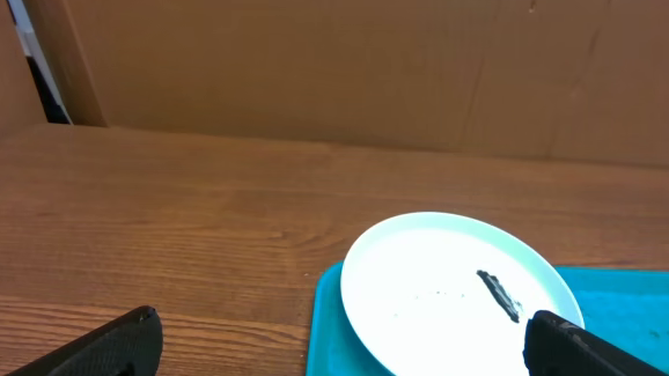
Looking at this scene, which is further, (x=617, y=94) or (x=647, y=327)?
(x=617, y=94)

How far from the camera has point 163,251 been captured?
0.370 m

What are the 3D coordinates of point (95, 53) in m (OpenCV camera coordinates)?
(-0.388, -0.218, 0.619)

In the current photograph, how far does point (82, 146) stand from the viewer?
0.573 meters

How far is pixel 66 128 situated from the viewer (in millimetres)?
627

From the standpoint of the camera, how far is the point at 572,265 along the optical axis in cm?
37.4

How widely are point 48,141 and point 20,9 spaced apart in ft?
0.681

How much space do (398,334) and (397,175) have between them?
0.948 ft

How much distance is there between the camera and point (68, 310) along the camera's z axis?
0.301 meters

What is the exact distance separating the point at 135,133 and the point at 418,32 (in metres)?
0.468

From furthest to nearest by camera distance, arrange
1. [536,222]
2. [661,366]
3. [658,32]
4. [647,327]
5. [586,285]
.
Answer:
[658,32] > [536,222] > [586,285] > [647,327] > [661,366]

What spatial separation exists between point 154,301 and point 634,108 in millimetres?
678

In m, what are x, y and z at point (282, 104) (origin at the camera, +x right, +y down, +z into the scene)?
(-0.083, -0.135, 0.614)

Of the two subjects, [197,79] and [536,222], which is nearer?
[536,222]

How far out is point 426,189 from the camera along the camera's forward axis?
1.647 feet

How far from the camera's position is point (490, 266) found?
1.098 ft

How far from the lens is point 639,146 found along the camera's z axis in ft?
1.896

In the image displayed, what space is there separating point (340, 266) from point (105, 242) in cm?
23.8

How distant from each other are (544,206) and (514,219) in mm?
63

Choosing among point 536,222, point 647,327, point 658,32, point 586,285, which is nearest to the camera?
point 647,327

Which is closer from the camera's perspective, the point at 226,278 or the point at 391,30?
the point at 226,278

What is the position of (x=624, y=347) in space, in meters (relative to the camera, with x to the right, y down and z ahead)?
(0.228, 0.126, 0.284)

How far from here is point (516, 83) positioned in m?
0.545
